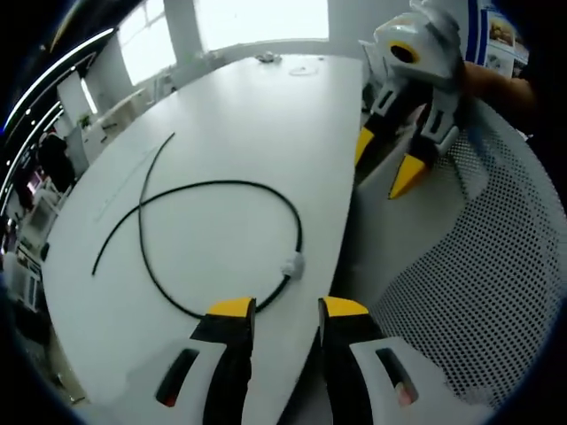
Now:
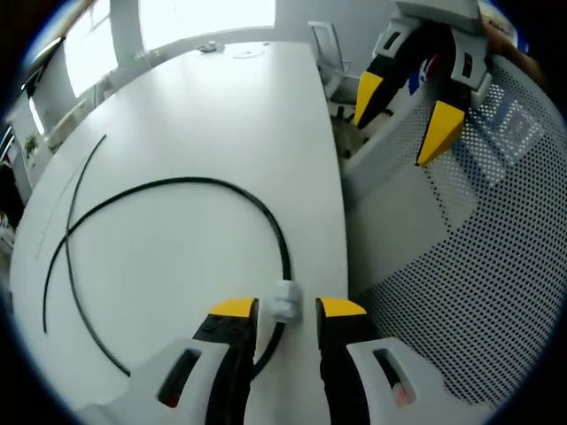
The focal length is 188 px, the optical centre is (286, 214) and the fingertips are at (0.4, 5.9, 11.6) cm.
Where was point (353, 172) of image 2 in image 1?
[364, 189]
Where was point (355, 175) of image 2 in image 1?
[363, 192]
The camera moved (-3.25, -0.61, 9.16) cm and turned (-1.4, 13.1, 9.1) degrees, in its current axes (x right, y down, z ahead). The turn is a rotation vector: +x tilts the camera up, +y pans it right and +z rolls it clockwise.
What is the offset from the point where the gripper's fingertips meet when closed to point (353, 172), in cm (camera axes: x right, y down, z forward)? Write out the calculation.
Match in image 1: (364, 189)
Lens distortion: small
Without the rotation = (364, 189) rotated by (1.4, -13.1, -9.1) degrees = (313, 178)
Disparity in x = 313 - 353 = -40 px
Pixels from centre = 313 - 286 = 27 px
Depth = (focal length * move right - pixels from centre * move ahead) / disparity = (188 * (-3.25) - 27 * 9.16) / (-40) = (-611 - 247.32) / (-40) = -858.32 / (-40) = 21.5 cm
Right of the camera ~ 8.2 cm
Down from the camera ~ -5.2 cm
From the fingertips = (right, down, depth) - fingertips = (8.2, -5.2, 21.5) - (0.4, 5.9, 11.6) = (7.8, -11.1, 9.9) cm
Between the fingers? no
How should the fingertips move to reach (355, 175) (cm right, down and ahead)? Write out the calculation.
Match in image 1: (363, 192)
Lens distortion: small
Without the rotation = (363, 192) rotated by (1.4, -13.1, -9.1) degrees = (312, 181)
Disparity in x = 312 - 355 = -43 px
Pixels from centre = 312 - 286 = 26 px
Depth = (focal length * move right - pixels from centre * move ahead) / disparity = (188 * (-3.25) - 26 * 9.16) / (-43) = (-611 - 238.16) / (-43) = -849.16 / (-43) = 19.7 cm
Right of the camera ~ 7.7 cm
Down from the camera ~ -4.4 cm
From the fingertips = (right, down, depth) - fingertips = (7.7, -4.4, 19.7) - (0.4, 5.9, 11.6) = (7.3, -10.3, 8.1) cm
Between the fingers? no
